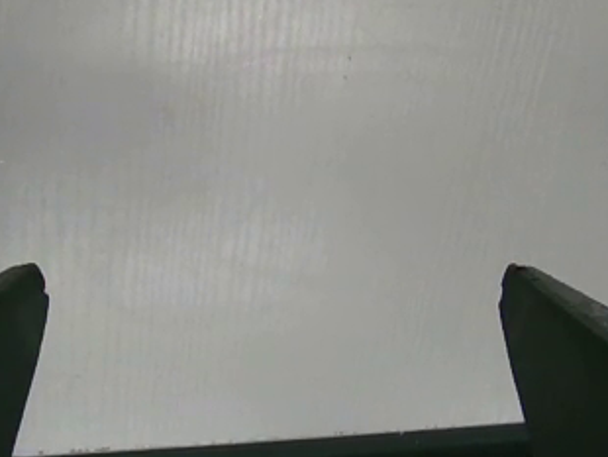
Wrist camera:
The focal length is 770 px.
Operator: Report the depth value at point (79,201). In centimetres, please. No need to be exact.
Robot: Close to 27 centimetres.
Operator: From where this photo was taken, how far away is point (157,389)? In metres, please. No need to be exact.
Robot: Approximately 0.31 metres.
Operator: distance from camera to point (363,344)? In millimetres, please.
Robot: It's about 334 millimetres away.
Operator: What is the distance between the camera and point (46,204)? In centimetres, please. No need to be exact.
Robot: Maybe 26 centimetres.
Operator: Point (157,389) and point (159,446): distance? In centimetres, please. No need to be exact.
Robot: Just about 3 centimetres.
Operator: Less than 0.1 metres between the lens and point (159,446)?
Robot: no
